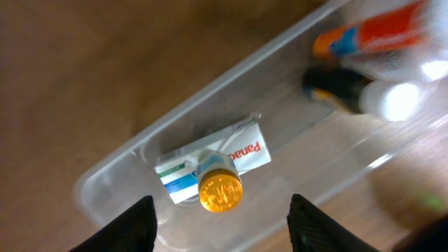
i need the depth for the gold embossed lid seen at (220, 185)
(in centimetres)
About 20.1 cm
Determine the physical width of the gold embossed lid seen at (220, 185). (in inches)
About 1.5 in
